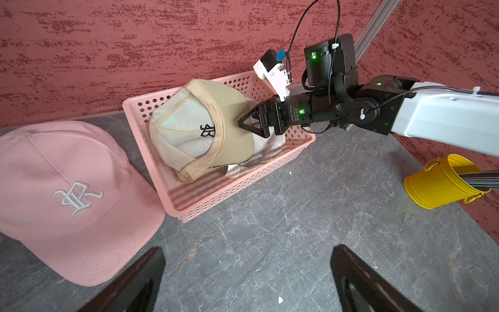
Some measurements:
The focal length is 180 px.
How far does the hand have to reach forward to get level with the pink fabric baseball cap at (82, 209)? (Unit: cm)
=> About 12.9 centimetres
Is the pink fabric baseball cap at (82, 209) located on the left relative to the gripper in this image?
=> Yes
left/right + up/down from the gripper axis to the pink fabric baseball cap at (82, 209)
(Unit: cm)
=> Left by 23.8 centimetres; down by 9.1 centimetres
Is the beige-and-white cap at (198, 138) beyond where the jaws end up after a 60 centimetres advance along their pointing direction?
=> No
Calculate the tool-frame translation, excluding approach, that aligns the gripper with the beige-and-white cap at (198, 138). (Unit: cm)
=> Left by 11.4 centimetres; down by 6.4 centimetres
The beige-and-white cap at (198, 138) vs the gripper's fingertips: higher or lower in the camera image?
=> Higher
